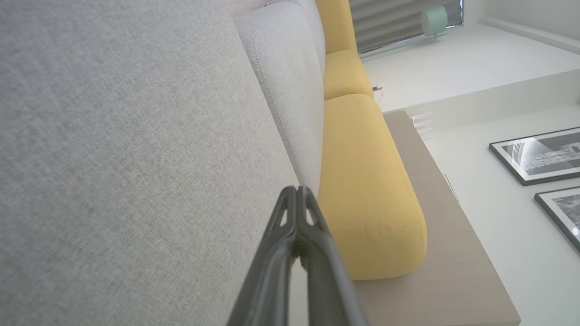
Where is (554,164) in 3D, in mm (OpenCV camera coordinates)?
(1547, 8, 1342)

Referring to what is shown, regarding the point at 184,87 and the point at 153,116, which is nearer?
the point at 153,116

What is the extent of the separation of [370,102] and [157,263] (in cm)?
151.9

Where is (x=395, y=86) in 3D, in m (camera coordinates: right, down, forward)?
(0.964, -0.699, 2.245)

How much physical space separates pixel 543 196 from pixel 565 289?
530 mm

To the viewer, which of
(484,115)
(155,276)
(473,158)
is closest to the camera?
(155,276)

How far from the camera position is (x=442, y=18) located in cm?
277.3

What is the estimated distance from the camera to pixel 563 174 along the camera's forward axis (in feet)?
4.170

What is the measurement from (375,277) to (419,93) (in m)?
1.661

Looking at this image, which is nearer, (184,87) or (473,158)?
(184,87)

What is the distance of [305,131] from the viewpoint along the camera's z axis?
2.373ft

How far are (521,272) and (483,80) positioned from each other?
1494 mm

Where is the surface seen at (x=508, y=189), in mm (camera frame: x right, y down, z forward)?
(1250, 151, 1342)

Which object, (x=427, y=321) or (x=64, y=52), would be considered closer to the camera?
(x=64, y=52)

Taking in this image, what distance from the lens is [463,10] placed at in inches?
120.96

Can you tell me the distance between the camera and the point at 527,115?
1.777 meters

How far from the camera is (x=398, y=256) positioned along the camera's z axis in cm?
78.4

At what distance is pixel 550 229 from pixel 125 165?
5.501ft

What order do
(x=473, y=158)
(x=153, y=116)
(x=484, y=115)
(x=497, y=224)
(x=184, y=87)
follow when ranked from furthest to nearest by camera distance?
1. (x=484, y=115)
2. (x=473, y=158)
3. (x=497, y=224)
4. (x=184, y=87)
5. (x=153, y=116)

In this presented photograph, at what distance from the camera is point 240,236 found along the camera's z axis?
23.9cm

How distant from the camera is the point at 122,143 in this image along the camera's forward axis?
14.6 centimetres

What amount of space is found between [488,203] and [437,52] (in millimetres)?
1984

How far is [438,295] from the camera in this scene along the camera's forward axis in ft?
2.631
